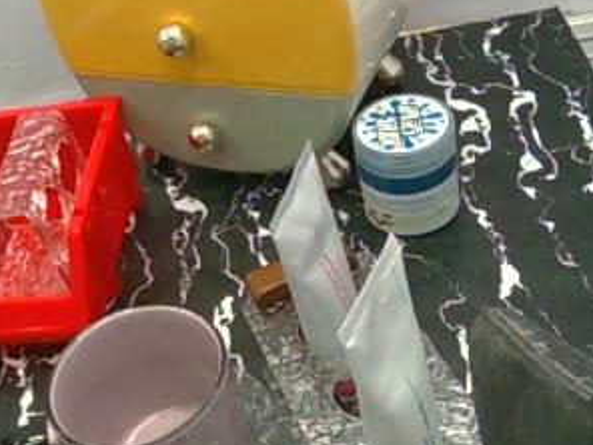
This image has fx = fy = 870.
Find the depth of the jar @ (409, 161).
53.2 cm.
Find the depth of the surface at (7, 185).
52.4 cm.
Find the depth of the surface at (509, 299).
52.0 cm.
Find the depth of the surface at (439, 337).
50.9 cm.
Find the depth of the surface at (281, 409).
48.6 cm.
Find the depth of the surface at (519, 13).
75.4 cm.
